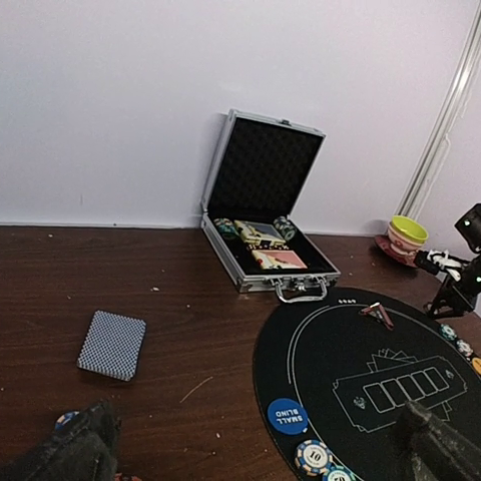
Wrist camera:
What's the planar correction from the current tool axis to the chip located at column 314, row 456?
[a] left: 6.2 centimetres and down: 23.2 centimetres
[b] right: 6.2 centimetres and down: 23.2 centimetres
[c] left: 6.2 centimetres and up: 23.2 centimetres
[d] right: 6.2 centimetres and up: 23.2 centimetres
[b] right: 6.2 centimetres and down: 23.2 centimetres
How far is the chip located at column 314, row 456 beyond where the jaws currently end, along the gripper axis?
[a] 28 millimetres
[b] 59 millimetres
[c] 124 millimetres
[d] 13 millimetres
[c] 124 millimetres
